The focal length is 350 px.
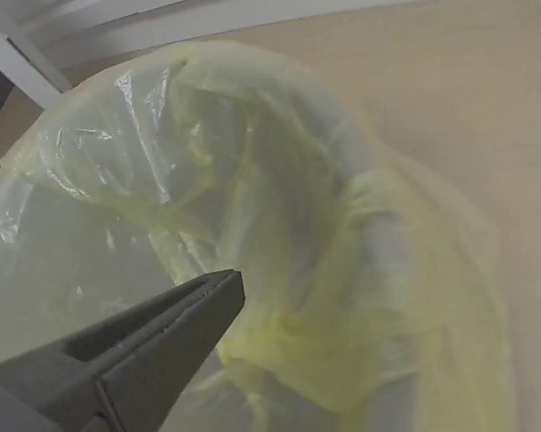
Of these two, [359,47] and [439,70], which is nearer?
[439,70]

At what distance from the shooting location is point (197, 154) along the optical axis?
0.18 metres

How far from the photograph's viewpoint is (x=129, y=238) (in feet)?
0.70

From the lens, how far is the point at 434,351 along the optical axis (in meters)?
0.08

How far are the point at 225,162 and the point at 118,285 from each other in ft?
0.34

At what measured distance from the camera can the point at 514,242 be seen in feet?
0.90

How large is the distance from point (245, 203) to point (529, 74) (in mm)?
355

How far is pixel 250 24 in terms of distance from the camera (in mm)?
533

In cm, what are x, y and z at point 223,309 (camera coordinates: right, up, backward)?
(-1.3, -2.4, -9.8)

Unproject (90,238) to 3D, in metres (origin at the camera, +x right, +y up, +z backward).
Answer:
(-0.101, -0.017, -0.207)

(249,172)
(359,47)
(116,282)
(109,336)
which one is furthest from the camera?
(359,47)

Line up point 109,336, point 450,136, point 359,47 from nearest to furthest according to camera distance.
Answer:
point 109,336 < point 450,136 < point 359,47

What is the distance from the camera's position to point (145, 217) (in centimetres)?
20.8

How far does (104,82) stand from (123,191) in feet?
0.19

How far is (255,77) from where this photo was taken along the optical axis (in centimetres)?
13.9

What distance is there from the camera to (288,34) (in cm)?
49.9

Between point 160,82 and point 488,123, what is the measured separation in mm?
319

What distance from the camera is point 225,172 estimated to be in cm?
17.8

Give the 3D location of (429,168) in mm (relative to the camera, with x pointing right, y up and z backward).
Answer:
(158, 43, -332)

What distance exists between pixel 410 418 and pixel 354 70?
41.9 centimetres

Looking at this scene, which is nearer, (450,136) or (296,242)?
(296,242)

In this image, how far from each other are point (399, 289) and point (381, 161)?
0.124 ft

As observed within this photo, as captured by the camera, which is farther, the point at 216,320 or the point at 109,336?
the point at 216,320
